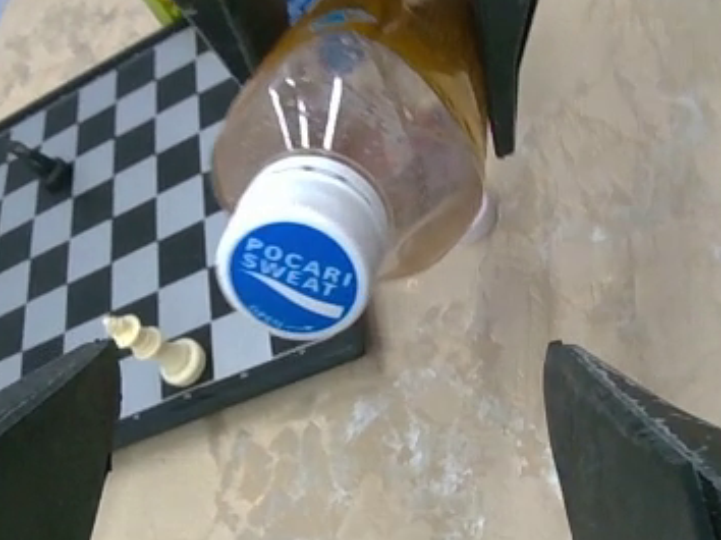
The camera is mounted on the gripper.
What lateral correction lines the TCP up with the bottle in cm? right 0.4cm
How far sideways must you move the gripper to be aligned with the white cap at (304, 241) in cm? left 0.4cm
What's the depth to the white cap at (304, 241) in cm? 14.5cm
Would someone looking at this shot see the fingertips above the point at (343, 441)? yes
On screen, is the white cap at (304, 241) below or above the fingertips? above
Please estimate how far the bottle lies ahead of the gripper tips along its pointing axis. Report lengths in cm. 4.8cm
